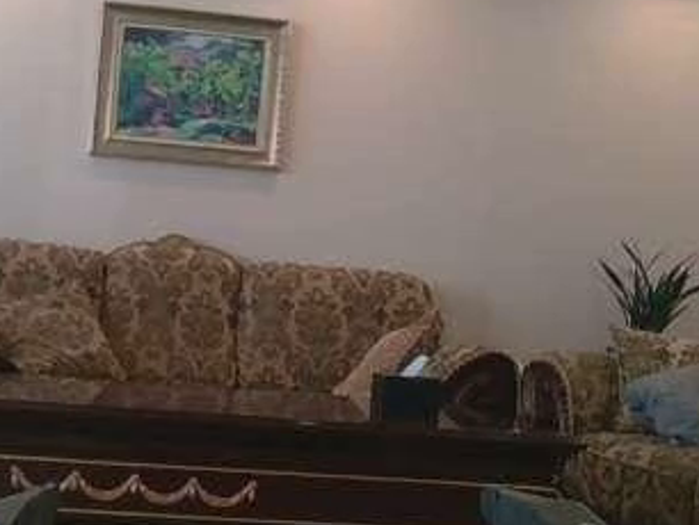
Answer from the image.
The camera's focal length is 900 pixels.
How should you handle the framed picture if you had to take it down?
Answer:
Hold the frame, not the painted surface.
What's the length of the vector from the spot at (x=572, y=87) to the spot at (x=97, y=231), in m? A rough figure will do.
Answer:
around 2.2 metres
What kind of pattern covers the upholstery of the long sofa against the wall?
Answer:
The sofa is covered in an ornate floral pattern in brown and beige tones.
How much distance separates the camera from the table at (x=106, y=432), in m? A rough figure will do.
Answer:
around 1.6 metres
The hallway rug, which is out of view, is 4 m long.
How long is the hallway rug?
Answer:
The hallway rug is 4 m long.
how far away is the spot at (x=7, y=268) from the camera in this shot
I need it in m. A rough figure will do.
Answer:
around 3.3 metres
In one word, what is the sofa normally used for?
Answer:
Sitting
